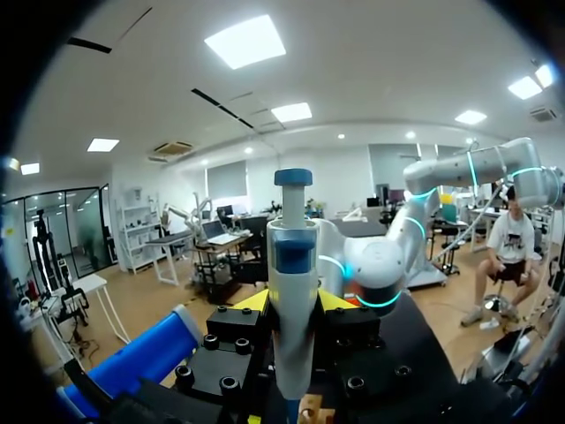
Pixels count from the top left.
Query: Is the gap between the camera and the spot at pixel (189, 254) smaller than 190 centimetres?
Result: No.
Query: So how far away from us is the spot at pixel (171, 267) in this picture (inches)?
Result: Roughly 100.1 inches.
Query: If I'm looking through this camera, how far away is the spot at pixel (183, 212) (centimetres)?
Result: Roughly 246.1 centimetres.
